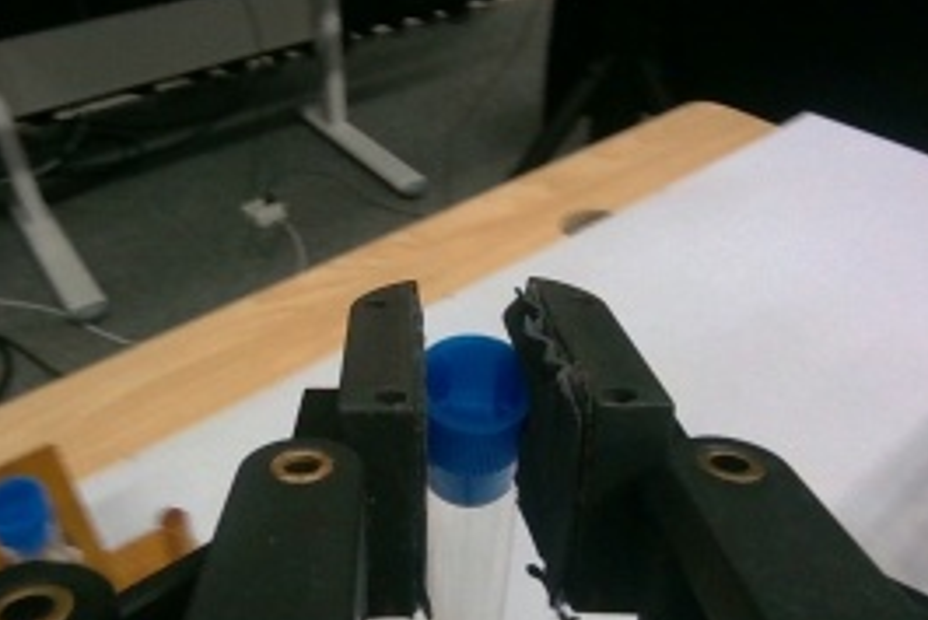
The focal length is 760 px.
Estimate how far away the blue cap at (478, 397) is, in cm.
9.7
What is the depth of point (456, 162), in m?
1.81
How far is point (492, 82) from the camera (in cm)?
215.7
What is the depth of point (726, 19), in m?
1.23
